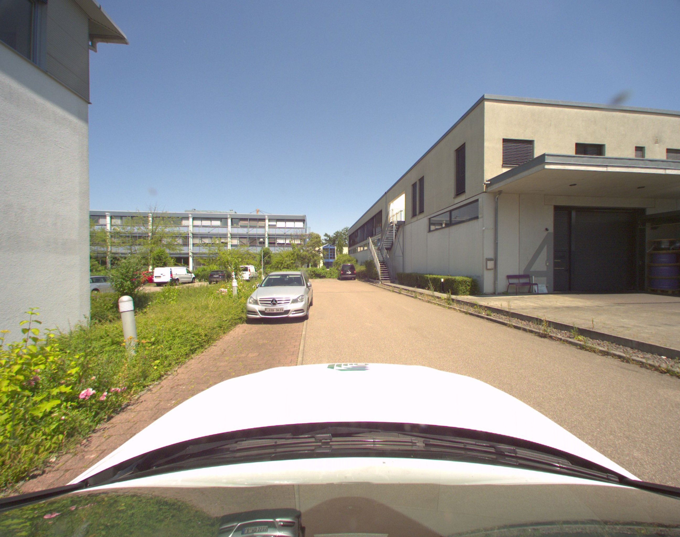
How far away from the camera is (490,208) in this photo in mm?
11861

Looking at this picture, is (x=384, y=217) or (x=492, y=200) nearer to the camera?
(x=492, y=200)

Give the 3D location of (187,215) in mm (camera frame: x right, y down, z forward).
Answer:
(-25255, -8181, 40790)

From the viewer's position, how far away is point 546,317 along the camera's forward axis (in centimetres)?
668

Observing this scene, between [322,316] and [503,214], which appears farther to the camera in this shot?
[503,214]

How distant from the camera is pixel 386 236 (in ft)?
90.4

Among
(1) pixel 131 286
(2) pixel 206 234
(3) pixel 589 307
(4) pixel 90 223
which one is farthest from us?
(2) pixel 206 234

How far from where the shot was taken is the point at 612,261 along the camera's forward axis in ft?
42.9

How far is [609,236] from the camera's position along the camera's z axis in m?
13.1

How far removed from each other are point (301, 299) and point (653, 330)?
314 inches

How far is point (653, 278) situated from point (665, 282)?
41 cm

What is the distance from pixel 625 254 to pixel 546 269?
16.5 feet

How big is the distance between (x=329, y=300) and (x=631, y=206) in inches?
623

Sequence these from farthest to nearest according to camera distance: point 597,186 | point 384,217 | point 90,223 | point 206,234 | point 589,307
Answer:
point 206,234 → point 384,217 → point 597,186 → point 589,307 → point 90,223

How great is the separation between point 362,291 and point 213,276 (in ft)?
57.4

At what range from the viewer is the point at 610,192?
465 inches

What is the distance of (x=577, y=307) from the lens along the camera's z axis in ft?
27.0

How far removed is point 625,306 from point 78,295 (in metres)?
16.7

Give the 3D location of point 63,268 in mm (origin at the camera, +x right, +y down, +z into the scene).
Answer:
(-7371, 32, 6657)

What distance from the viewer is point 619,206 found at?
12.6m

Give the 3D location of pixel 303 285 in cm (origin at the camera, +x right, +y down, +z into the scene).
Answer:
(-138, 61, 847)

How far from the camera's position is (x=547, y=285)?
12194 millimetres

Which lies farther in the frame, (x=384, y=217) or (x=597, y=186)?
(x=384, y=217)
